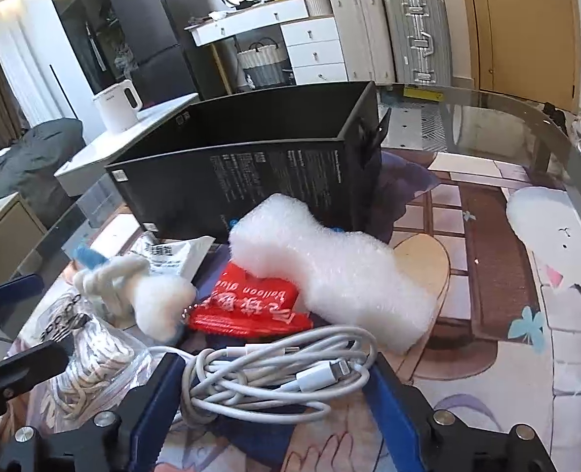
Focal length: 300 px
* **sensor-to-point (138, 312) distance:** 143 mm
* **point (174, 83) → point (193, 245) length:** 2366 mm
* **nearer to lens (point (493, 122) / point (104, 187)):** point (493, 122)
